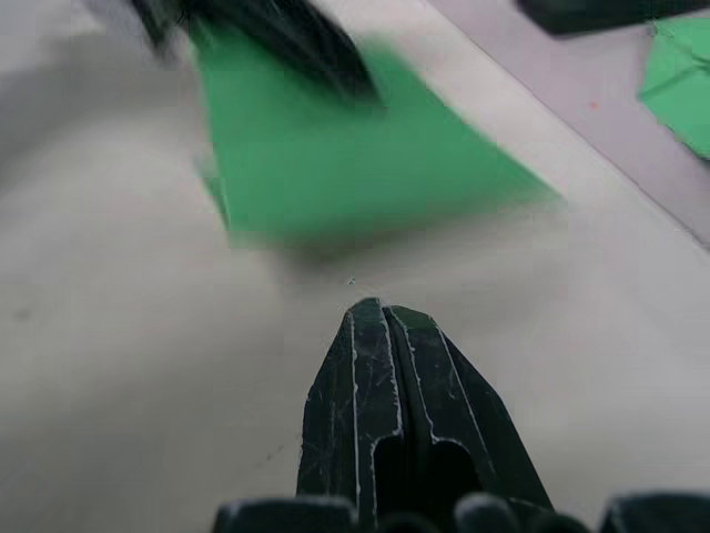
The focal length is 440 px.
how far is it the spot at (506, 90) to the spot at (402, 391)
Measure in cm. No need to be exact.
Answer:
about 21 centimeters
Please report the distance between the lens and the spot at (479, 70). Measure in cm. No need to be exact.
Answer:
about 24 centimeters
For the spot at (272, 264) and the spot at (579, 137), whose distance to the camera is larger?
Answer:
the spot at (579, 137)
Camera-to-spot at (506, 90) range? Measure in cm. No need to be exact.
Answer:
about 23 centimeters
So how far is the spot at (655, 189) from the spot at (479, 70)? Measure in cm. No need to be exact.
Answer:
about 11 centimeters
What distance is the spot at (402, 391) from the camera at? Measure in cm. No need to be exact.
Answer:
about 7 centimeters
Do you think the spot at (655, 189) or the spot at (405, 372) is closer to the camera?
Answer:
the spot at (405, 372)
